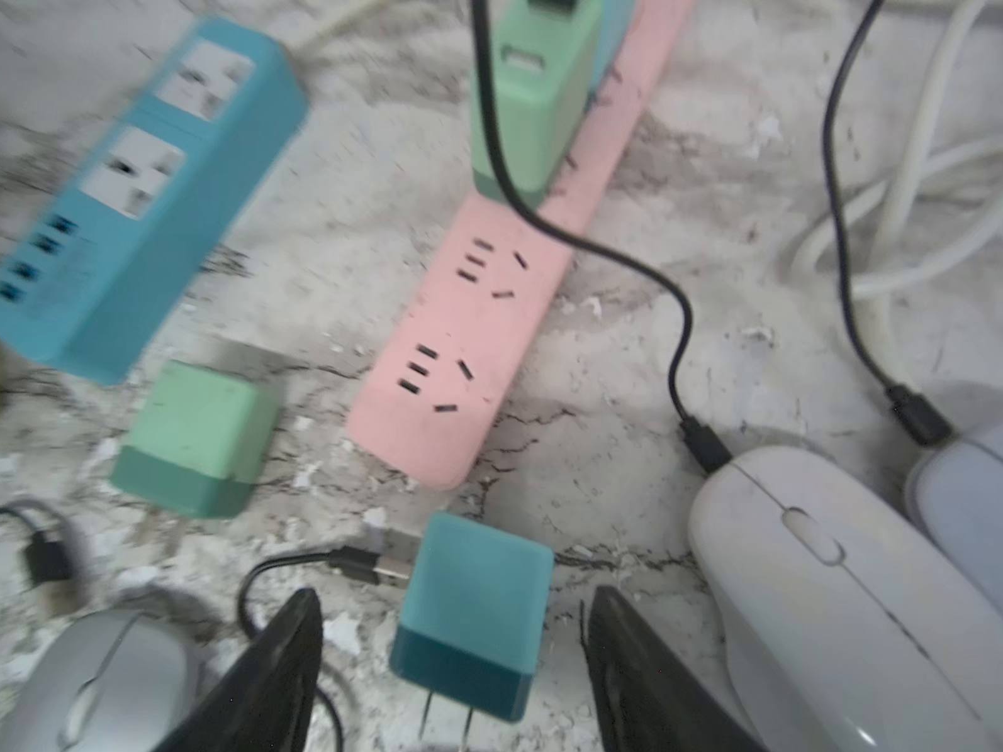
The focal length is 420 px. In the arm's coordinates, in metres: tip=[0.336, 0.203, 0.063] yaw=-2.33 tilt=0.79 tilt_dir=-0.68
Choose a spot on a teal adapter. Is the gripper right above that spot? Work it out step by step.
Teal adapter: at (469, 608)
Going straight down, the gripper lands at: (453, 595)
Offset right in the image ≈ 0.004 m
Offset up in the image ≈ -0.003 m
Image right, in the arm's axes = (cos(yaw), sin(yaw)) = (cos(-2.33), sin(-2.33)) = (-0.688, -0.725)
Image up, in the arm's axes = (-sin(yaw), cos(yaw)) = (0.725, -0.688)
Move = offset right · image right + offset up · image up = 0.004 · (-0.688, -0.725) + (-0.003) · (0.725, -0.688) = (-0.005, -0.001) m
New position = tip + move = (0.336, 0.203) + (-0.005, -0.001) = (0.331, 0.202) m
Length of the move = √((-0.005)² + (-0.001)²) = 0.005 m
Lined up (within 0.02 m)? 0.005 < 0.02, so yes
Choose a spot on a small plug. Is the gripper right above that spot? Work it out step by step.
Small plug: at (705, 447)
Going straight down, the gripper lands at: (453, 595)
Offset right in the image ≈ 0.086 m
Offset up in the image ≈ 0.043 m
Image right, in the arm's axes = (cos(yaw), sin(yaw)) = (cos(-2.33), sin(-2.33)) = (-0.688, -0.725)
Image up, in the arm's axes = (-sin(yaw), cos(yaw)) = (0.725, -0.688)
Move = offset right · image right + offset up · image up = 0.086 · (-0.688, -0.725) + 0.043 · (0.725, -0.688) = (-0.028, -0.092) m
New position = tip + move = (0.336, 0.203) + (-0.028, -0.092) = (0.308, 0.111) m
Length of the move = √((-0.028)² + (-0.092)²) = 0.096 m
Lined up (within 0.02 m)? 0.096 ≥ 0.02, so no
